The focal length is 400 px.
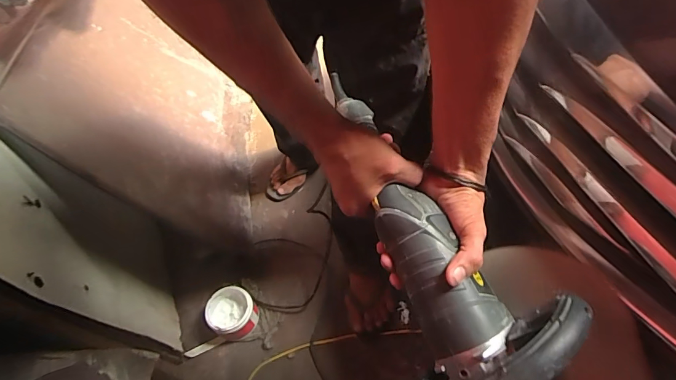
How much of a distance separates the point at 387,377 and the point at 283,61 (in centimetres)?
70.4

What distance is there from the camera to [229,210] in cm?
105.8

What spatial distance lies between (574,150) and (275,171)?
919 millimetres

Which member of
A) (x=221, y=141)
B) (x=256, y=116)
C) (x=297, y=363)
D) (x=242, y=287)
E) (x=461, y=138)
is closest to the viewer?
(x=461, y=138)

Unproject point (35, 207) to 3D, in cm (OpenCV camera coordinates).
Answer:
(-47.2, 2.8, 66.8)

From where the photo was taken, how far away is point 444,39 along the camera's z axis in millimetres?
347

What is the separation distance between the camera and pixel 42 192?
2.288 ft

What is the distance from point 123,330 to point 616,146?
0.81 meters

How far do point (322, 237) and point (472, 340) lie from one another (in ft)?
2.41

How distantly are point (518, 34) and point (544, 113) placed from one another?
17.2cm

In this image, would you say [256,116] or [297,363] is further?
[256,116]

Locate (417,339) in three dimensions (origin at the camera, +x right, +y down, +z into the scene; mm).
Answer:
(173, 324, 856)

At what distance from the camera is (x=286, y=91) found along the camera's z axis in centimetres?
37.1

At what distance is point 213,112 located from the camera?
4.107 ft

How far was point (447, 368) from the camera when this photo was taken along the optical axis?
0.37 meters

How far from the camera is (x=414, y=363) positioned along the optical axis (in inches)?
32.59

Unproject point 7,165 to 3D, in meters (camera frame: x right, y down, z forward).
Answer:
(-0.496, -0.036, 0.646)

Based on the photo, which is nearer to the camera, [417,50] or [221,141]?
[417,50]

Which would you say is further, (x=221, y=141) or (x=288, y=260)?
(x=221, y=141)

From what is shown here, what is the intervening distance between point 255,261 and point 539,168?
0.76 metres

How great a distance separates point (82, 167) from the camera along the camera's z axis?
0.73 metres

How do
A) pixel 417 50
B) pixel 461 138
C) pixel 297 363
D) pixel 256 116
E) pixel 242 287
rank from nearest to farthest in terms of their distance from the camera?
pixel 461 138
pixel 417 50
pixel 297 363
pixel 242 287
pixel 256 116

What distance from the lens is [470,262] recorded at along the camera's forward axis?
14.39 inches
